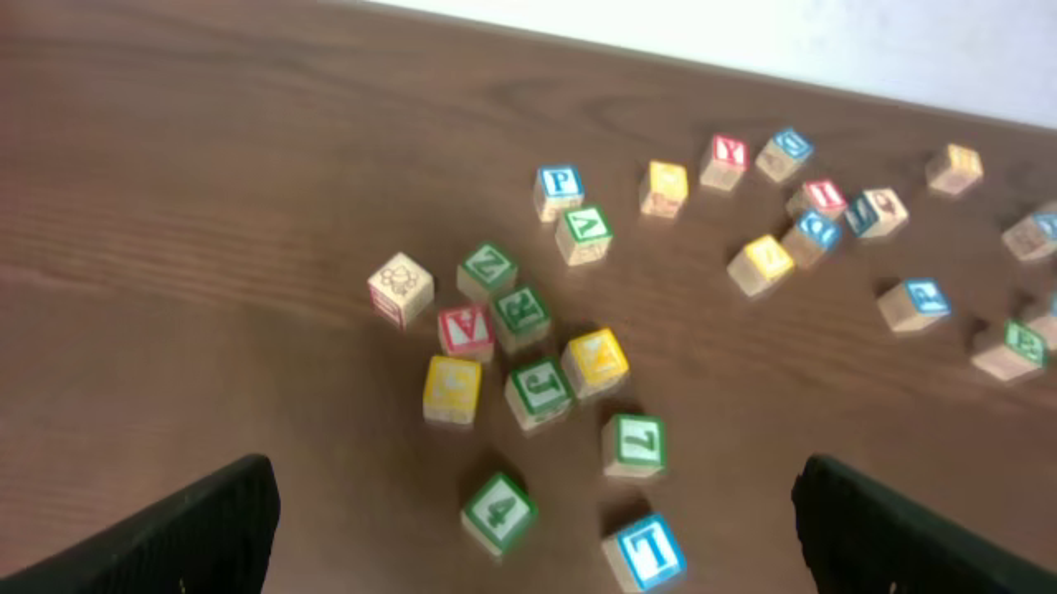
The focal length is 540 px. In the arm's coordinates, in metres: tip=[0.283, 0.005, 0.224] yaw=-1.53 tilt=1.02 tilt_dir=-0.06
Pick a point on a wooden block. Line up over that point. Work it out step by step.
Wooden block: at (501, 509)
Going straight down, the gripper lands at: (460, 581)
Gap right in the image ≈ 0.017 m
Gap up in the image ≈ 0.033 m
Image right, in the arm's axes = (cos(yaw), sin(yaw)) = (cos(-1.53), sin(-1.53)) = (0.041, -0.999)
Image up, in the arm's axes = (-sin(yaw), cos(yaw)) = (0.999, 0.041)
Move = gap right × image right + gap up × image up = 0.017 × (0.041, -0.999) + 0.033 × (0.999, 0.041) = (0.034, -0.016) m
Target = tip + move = (0.283, 0.005) + (0.034, -0.016) = (0.317, -0.011) m
Length of the move = √(0.034² + (-0.016)²) = 0.038 m
Already lined up (within 0.02 m)? 0.038 ≥ 0.02, so no
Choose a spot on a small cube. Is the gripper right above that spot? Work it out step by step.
Small cube: at (915, 306)
Going straight down, the gripper lands at: (460, 581)
Gap right in the image ≈ 0.320 m
Gap up in the image ≈ 0.183 m
Image right, in the arm's axes = (cos(yaw), sin(yaw)) = (cos(-1.53), sin(-1.53)) = (0.041, -0.999)
Image up, in the arm's axes = (-sin(yaw), cos(yaw)) = (0.999, 0.041)
Move = gap right × image right + gap up × image up = 0.320 × (0.041, -0.999) + 0.183 × (0.999, 0.041) = (0.196, -0.312) m
Target = tip + move = (0.283, 0.005) + (0.196, -0.312) = (0.479, -0.307) m
Length of the move = √(0.196² + (-0.312)²) = 0.368 m
Lined up (within 0.02 m)? 0.368 ≥ 0.02, so no
